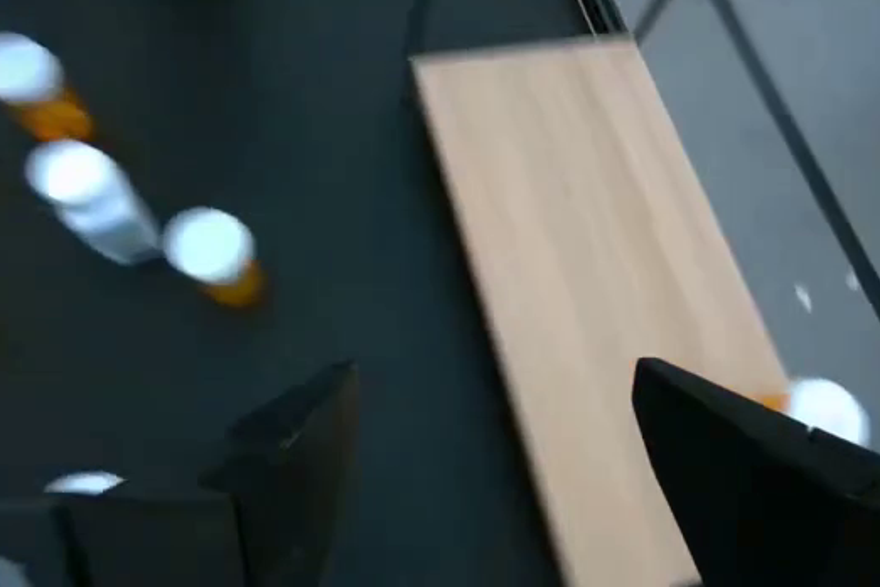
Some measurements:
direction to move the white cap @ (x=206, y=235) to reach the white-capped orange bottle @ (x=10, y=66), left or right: left
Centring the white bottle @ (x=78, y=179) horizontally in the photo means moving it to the right.
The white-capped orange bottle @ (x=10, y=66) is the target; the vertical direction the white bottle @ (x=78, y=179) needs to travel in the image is up.
